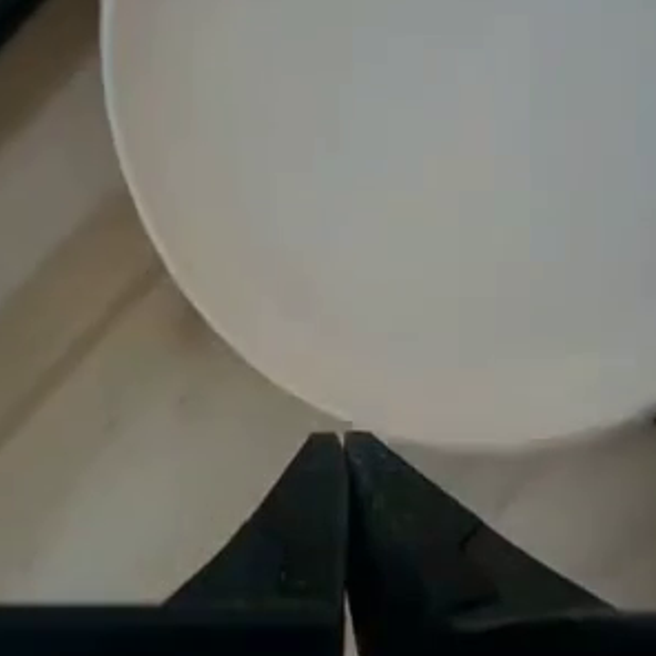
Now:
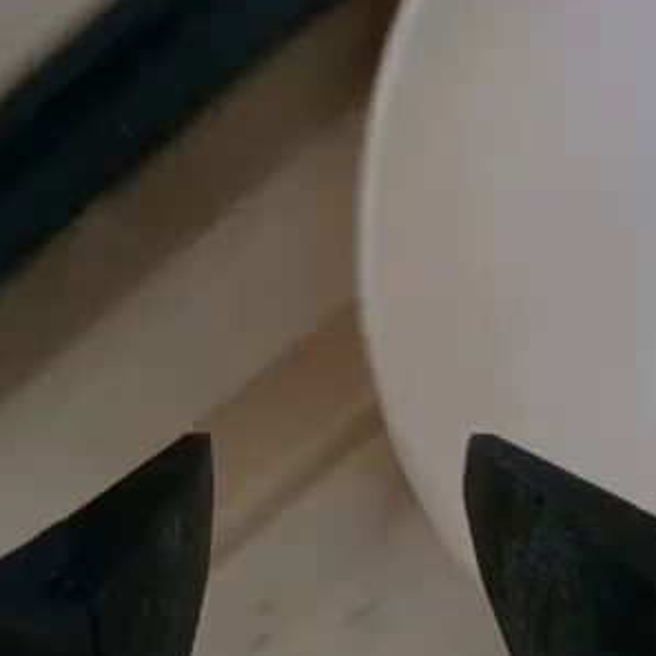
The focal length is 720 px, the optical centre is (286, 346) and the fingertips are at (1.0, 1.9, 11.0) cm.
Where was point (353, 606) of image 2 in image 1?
[176, 396]
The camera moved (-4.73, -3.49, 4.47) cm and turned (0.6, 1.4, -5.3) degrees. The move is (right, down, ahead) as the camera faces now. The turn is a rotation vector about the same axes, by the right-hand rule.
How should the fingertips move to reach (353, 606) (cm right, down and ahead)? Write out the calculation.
In image 1: (176, 396)
Lens distortion: small
Corrected for the turn = (176, 396) rotated by (-0.6, -1.4, 5.3) degrees = (153, 393)
Parallax in y = 393 - 606 = -213 px
Pixels from centre = 393 - 346 = 47 px
Depth = (focal length * move down - pixels from centre * move ahead) / parallax = (720 * (-3.49) - 47 * 4.47) / (-213) = (-2512.8 - 210.09) / (-213) = -2722.89 / (-213) = 12.8 cm
Right of the camera = (x - centre x) * depth / focal length = (353 - 286) * 12.8 / 720 = 1.2 cm
Down from the camera = (y - centre y) * depth / focal length = (606 - 346) * 12.8 / 720 = 4.6 cm
Offset = (right, down, depth) - fingertips = (1.2, 4.6, 12.8) - (1.0, 1.9, 11.0) = (0.2, 2.7, 1.8) cm
Between the fingers? no
